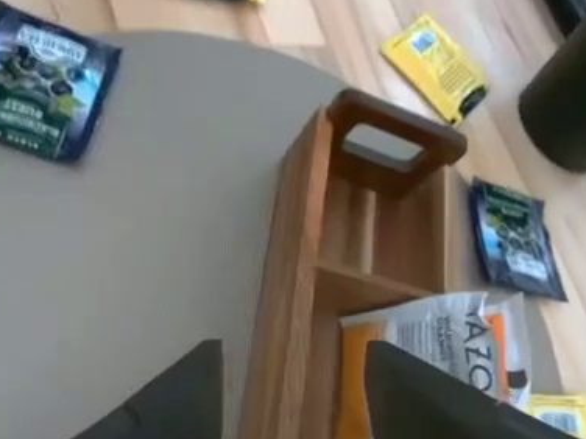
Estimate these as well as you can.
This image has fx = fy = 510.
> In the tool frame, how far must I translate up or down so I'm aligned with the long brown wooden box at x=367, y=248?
down: 2.6 cm
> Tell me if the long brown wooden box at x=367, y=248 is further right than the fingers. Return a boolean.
true
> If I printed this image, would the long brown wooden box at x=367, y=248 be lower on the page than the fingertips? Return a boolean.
false
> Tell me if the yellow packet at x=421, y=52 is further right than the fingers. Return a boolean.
true
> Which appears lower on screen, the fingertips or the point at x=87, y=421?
the point at x=87, y=421
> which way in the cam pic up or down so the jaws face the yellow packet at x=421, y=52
up
